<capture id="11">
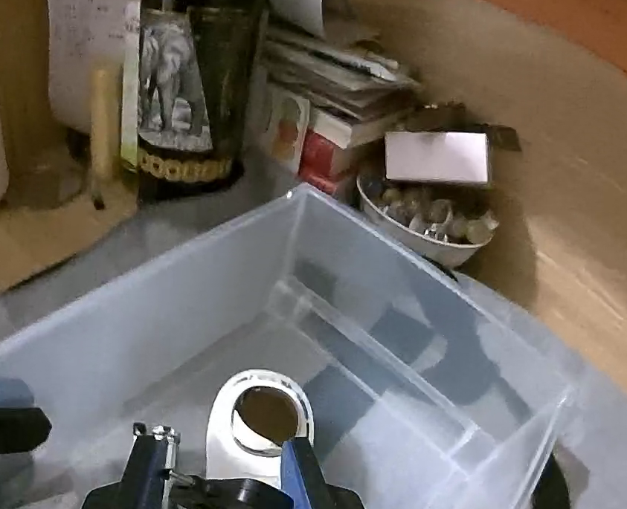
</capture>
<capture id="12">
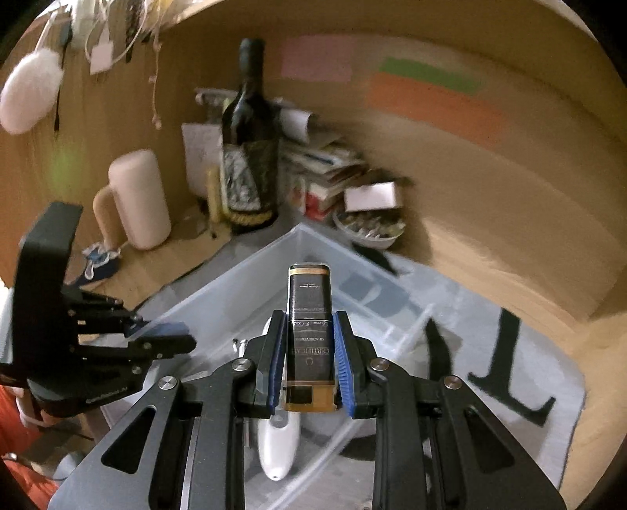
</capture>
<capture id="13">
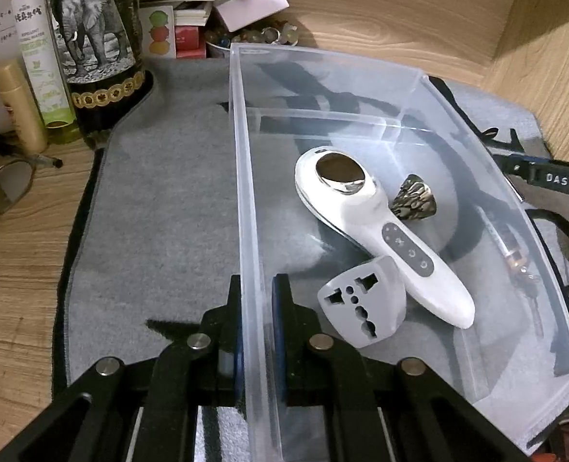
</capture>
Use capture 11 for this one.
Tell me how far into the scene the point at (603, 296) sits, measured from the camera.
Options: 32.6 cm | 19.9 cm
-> 32.6 cm
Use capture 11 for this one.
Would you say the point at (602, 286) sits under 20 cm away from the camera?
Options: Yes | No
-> No
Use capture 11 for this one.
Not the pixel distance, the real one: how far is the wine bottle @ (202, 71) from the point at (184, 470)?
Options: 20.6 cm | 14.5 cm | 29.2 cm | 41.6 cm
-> 20.6 cm
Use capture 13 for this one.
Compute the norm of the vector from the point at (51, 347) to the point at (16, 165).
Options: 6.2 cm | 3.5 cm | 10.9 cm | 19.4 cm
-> 19.4 cm
